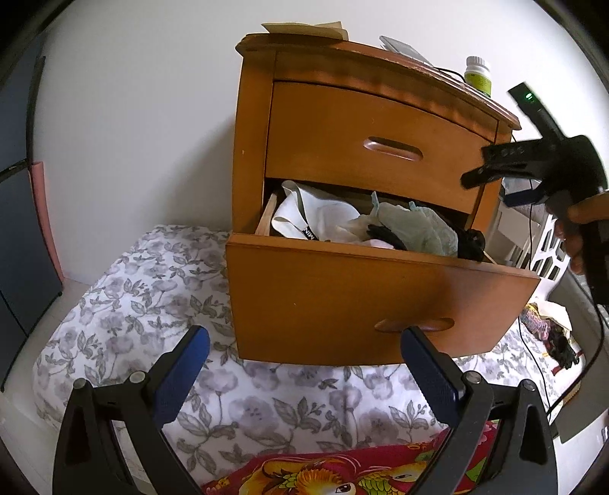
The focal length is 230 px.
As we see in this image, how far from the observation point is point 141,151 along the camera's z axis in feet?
2.048

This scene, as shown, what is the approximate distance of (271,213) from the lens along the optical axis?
11.98 inches

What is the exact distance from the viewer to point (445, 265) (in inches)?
6.95

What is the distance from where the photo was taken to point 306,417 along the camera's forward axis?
292mm

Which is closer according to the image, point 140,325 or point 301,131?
point 301,131

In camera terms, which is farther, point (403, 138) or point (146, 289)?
point (146, 289)

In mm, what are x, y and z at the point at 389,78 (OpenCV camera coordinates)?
(121, -260, 239)

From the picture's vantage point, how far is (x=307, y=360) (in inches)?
9.57

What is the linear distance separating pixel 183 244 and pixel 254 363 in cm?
46.1

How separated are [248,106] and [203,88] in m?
0.480

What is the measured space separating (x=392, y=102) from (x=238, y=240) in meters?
0.293

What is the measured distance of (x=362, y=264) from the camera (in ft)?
0.575

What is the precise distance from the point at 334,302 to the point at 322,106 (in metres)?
0.261

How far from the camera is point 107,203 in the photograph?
2.360 feet

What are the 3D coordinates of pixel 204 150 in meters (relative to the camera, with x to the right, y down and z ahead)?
(-0.318, -0.355, 0.641)

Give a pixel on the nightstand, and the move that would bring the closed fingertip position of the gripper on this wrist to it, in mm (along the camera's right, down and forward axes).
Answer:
(372,126), offset (100, -229, 155)

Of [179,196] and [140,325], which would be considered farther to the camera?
[179,196]

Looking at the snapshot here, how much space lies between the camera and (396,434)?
267 mm

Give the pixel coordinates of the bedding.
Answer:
[144,288]
